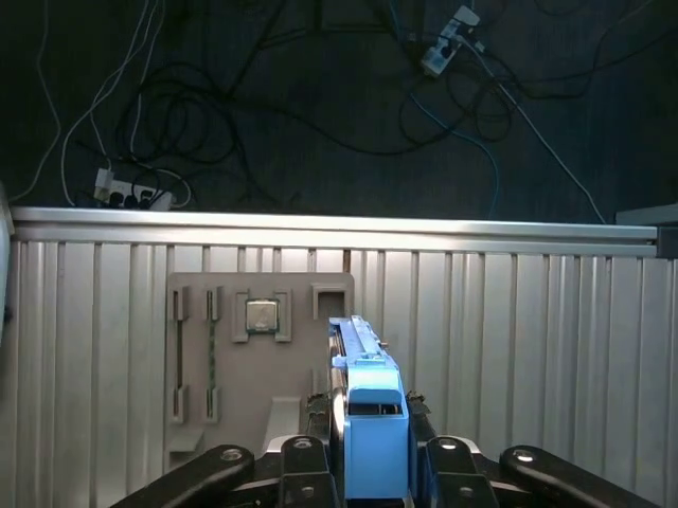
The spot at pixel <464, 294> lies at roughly 0.489 m from the camera.
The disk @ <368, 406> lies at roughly 0.136 m from the camera.
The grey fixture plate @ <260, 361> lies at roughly 0.466 m from the camera.
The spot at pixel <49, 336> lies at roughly 0.456 m from the camera.
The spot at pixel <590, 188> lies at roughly 1.336 m from the camera.
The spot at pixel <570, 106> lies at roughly 1.324 m from the camera.
